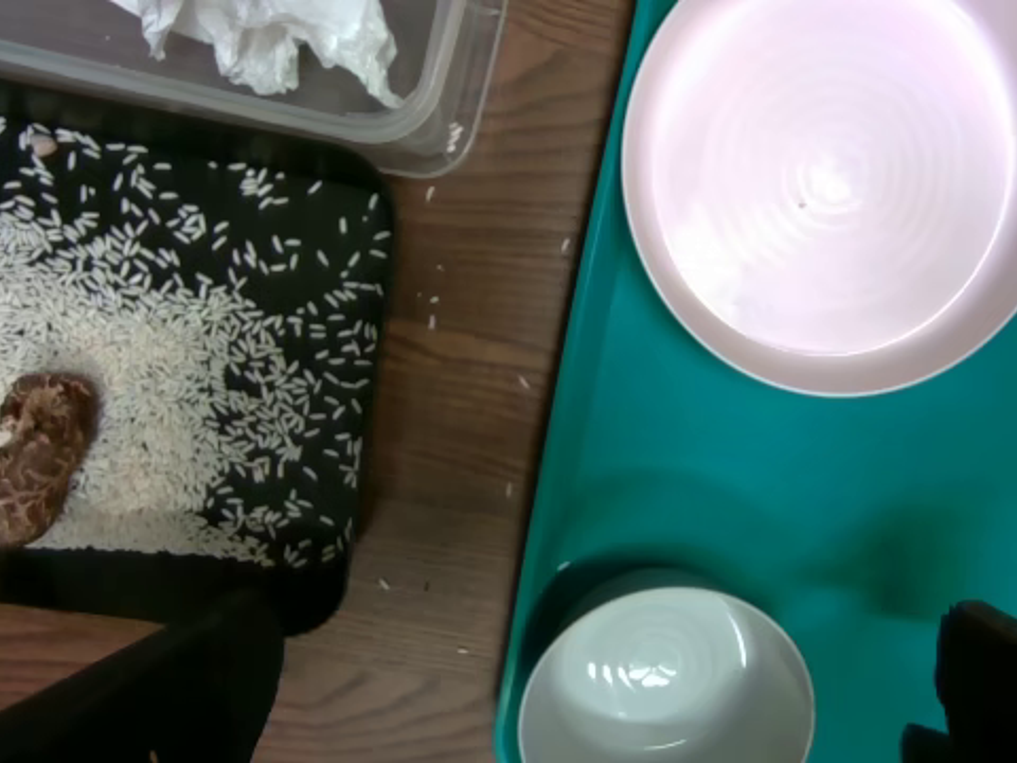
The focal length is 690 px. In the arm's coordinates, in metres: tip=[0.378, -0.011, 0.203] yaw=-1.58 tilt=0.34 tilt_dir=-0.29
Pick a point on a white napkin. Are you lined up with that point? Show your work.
White napkin: at (259, 51)
Spot straight below the gripper: (564, 403)
Gap right in the picture ≈ -0.109 m
Gap up in the picture ≈ 0.131 m
Picture right, in the arm's axes = (cos(yaw), sin(yaw)) = (cos(-1.58), sin(-1.58)) = (-0.009, -1.000)
Picture up, in the arm's axes = (-sin(yaw), cos(yaw)) = (1.000, -0.009)
Move = gap right * picture right + gap up * picture up = -0.109 * (-0.009, -1.000) + 0.131 * (1.000, -0.009) = (0.132, 0.108) m
Target = tip + move = (0.378, -0.011) + (0.132, 0.108) = (0.510, 0.097) m
Distance to move = sqrt(0.132^2 + 0.108^2) = 0.171 m
Lined up (within 0.02 m)? 0.171 >= 0.02, so no
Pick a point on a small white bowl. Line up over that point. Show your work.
Small white bowl: at (668, 679)
Spot straight below the gripper: (564, 403)
Gap right in the picture ≈ 0.048 m
Gap up in the picture ≈ -0.132 m
Picture right, in the arm's axes = (cos(yaw), sin(yaw)) = (cos(-1.58), sin(-1.58)) = (-0.009, -1.000)
Picture up, in the arm's axes = (-sin(yaw), cos(yaw)) = (1.000, -0.009)
Move = gap right * picture right + gap up * picture up = 0.048 * (-0.009, -1.000) + (-0.132) * (1.000, -0.009) = (-0.132, -0.047) m
Target = tip + move = (0.378, -0.011) + (-0.132, -0.047) = (0.246, -0.058) m
Distance to move = sqrt((-0.132)^2 + (-0.047)^2) = 0.140 m
Lined up before moving (within 0.02 m)? 0.140 >= 0.02, so no
